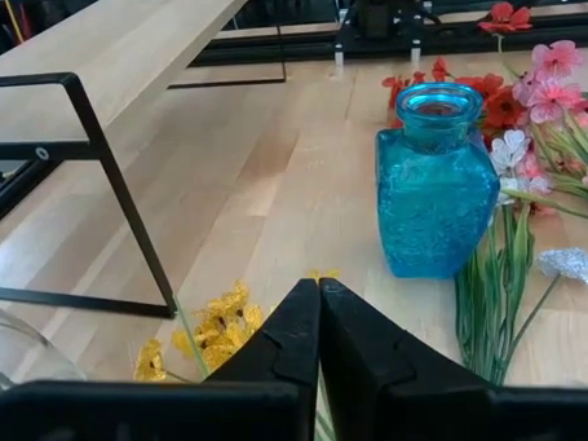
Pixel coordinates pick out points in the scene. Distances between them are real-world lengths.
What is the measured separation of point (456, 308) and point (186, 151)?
0.34 metres

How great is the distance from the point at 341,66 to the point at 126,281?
44.3 cm

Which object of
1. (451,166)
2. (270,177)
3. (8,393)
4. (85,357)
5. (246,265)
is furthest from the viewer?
(270,177)

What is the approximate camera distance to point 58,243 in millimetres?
381

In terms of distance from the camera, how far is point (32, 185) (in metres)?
0.46

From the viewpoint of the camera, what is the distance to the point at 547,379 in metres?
0.24

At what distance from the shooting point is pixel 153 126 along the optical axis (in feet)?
1.79

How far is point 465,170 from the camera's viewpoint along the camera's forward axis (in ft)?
0.79

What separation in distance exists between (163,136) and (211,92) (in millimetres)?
124

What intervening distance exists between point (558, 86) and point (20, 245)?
1.633ft

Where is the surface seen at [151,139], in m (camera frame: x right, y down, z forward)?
(-0.180, -0.103, 0.517)

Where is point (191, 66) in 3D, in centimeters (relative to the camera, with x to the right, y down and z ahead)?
(-16.9, -25.4, 68.1)

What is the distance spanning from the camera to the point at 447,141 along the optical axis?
0.783ft

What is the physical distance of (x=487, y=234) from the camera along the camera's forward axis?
1.029 ft

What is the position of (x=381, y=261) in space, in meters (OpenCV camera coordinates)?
(0.066, 0.032, 0.324)

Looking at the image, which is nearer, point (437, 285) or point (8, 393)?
point (8, 393)

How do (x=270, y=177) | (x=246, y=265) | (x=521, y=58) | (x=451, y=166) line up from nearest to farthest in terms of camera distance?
(x=451, y=166) → (x=246, y=265) → (x=270, y=177) → (x=521, y=58)

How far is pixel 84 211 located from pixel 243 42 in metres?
0.41

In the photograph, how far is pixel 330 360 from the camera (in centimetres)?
8.8

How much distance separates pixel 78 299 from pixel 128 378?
94mm

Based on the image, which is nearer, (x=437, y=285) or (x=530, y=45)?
(x=437, y=285)

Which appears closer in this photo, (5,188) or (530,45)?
(5,188)

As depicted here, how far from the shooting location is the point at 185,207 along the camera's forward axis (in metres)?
0.40
